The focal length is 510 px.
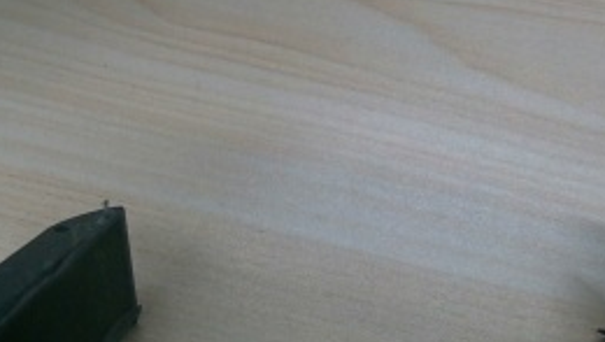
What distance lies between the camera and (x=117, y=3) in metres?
0.14

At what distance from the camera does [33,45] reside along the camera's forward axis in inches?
5.28

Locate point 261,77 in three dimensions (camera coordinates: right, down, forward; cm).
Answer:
(-1.0, -2.3, 12.5)

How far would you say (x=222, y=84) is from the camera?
0.12 meters

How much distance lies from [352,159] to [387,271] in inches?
1.05

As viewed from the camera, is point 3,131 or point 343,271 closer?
point 343,271

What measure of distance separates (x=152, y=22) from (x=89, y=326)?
88 millimetres

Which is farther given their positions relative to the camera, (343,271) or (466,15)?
(466,15)

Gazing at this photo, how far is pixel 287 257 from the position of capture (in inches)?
4.05

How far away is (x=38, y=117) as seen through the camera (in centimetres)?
12.3

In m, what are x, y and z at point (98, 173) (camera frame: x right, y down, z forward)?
(-0.045, 0.001, 0.115)

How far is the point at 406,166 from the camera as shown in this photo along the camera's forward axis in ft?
0.37

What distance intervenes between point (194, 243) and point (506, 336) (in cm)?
6.5

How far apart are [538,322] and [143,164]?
0.09m

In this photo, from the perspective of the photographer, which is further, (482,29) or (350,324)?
(482,29)

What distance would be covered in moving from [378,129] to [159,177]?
50 millimetres

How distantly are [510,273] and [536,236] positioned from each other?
0.01 m

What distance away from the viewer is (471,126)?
116 mm

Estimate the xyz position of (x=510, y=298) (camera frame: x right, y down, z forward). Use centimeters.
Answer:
(4.1, 2.5, 9.6)

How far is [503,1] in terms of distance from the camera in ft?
0.44

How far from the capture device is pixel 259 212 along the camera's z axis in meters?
0.11
